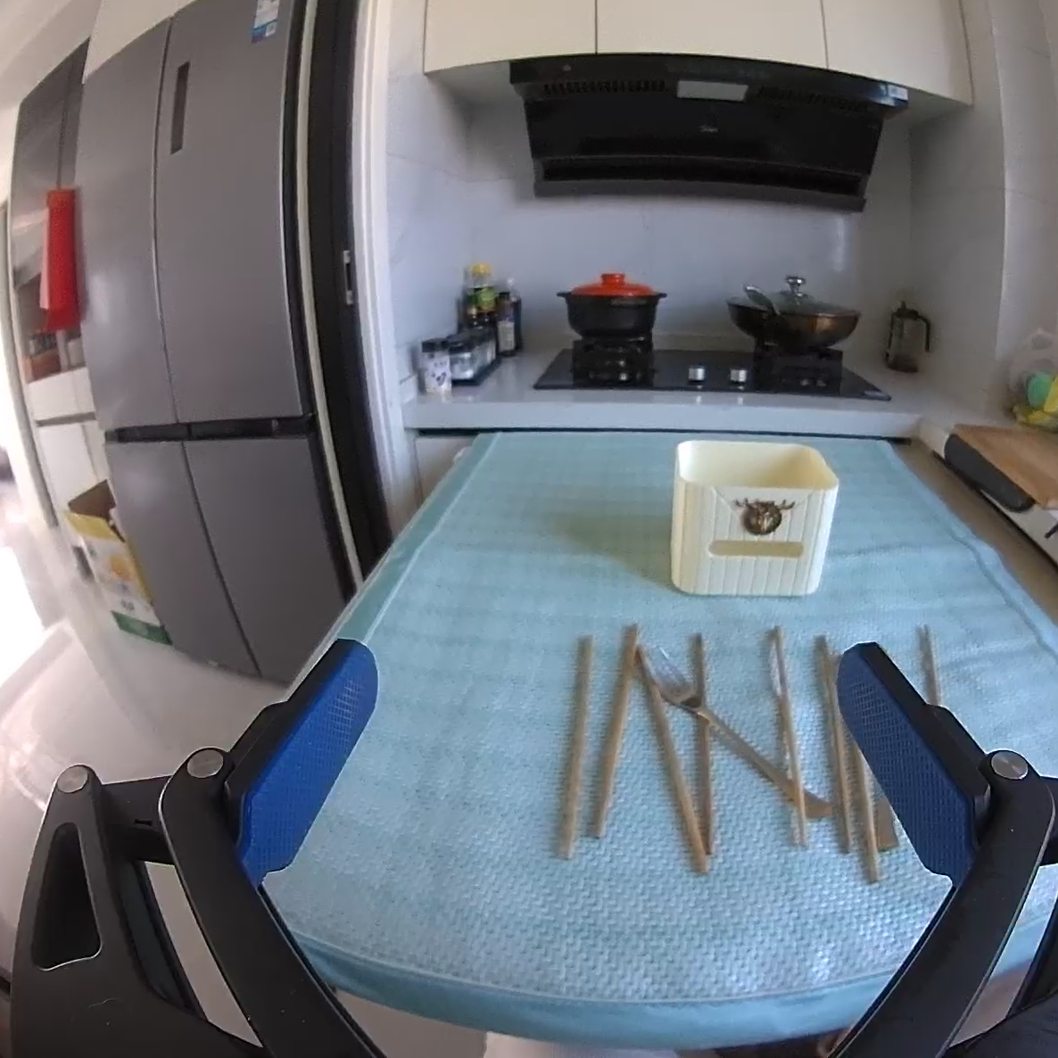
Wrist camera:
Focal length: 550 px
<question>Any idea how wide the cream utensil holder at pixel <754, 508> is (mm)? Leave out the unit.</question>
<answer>158</answer>
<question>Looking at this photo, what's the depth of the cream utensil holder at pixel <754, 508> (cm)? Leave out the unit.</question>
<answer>50.8</answer>
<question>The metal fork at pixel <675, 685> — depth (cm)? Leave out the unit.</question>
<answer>43.7</answer>
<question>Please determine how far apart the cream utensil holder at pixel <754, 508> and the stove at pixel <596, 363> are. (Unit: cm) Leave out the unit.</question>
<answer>77.1</answer>
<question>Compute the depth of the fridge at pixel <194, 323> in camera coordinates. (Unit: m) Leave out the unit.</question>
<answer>0.909</answer>
